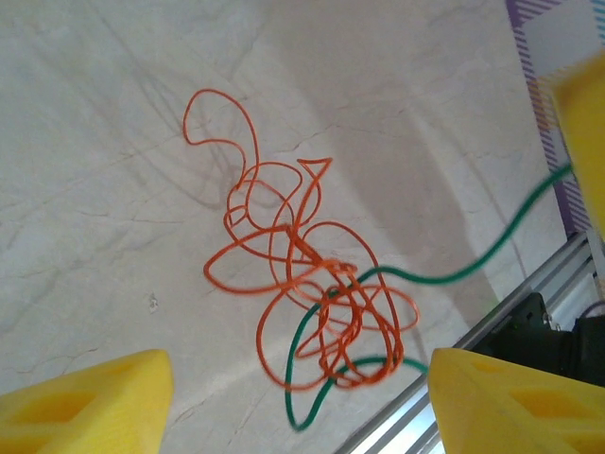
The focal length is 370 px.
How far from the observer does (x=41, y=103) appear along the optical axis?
0.203m

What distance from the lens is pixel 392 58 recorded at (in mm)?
376

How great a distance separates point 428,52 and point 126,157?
35.0cm

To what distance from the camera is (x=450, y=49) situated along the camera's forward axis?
43.9 cm

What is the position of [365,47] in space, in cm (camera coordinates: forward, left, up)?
(35.5, -6.6, 17.3)

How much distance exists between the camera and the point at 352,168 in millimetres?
328

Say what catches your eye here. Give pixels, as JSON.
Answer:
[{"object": "dark green cable", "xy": [473, 270]}]

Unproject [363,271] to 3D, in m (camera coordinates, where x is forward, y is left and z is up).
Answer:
(0.323, -0.058, -0.038)

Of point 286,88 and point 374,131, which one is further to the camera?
point 374,131

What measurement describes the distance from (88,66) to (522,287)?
0.517 m

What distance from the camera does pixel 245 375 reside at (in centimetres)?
25.3

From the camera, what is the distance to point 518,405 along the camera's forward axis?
2.50 inches

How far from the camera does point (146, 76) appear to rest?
0.237 m

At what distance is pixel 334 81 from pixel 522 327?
34.4cm

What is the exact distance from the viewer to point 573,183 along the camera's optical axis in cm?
59.7

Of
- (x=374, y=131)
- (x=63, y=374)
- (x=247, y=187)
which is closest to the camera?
(x=63, y=374)

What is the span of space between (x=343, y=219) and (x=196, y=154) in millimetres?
133

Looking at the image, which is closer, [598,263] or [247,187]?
[247,187]
